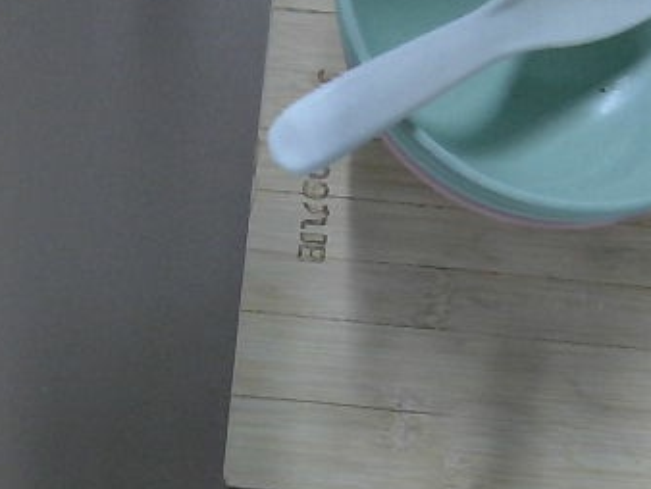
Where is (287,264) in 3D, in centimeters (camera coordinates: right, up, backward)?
(-1.4, -0.7, -32.6)

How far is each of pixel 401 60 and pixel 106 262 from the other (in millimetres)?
166

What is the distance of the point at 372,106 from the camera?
0.218 meters

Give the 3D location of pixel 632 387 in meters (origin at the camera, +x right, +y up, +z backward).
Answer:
(0.110, -0.051, -0.310)

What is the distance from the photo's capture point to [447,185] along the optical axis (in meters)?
0.249

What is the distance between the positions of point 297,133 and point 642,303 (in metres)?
0.162

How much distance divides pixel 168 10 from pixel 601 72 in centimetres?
17.0

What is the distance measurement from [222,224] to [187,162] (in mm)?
27

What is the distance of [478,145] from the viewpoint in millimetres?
262

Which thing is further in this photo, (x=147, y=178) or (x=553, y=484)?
(x=147, y=178)

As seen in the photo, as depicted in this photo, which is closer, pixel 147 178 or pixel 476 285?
pixel 476 285

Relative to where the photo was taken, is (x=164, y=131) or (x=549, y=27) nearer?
(x=549, y=27)

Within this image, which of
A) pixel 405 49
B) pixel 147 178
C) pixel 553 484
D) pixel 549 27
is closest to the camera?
pixel 405 49

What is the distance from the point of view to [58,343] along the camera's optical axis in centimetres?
34.2

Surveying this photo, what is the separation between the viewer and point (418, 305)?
0.320m

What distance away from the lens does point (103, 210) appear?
0.347 metres

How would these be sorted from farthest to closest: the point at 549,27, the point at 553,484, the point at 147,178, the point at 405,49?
the point at 147,178 > the point at 553,484 > the point at 549,27 > the point at 405,49

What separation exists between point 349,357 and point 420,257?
0.045 metres

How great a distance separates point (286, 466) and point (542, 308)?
10.9 centimetres

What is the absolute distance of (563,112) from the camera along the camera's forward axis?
0.271m

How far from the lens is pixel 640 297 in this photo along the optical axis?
1.029ft

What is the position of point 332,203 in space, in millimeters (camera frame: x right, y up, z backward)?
(3, 15, -327)

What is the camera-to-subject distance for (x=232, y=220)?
341mm
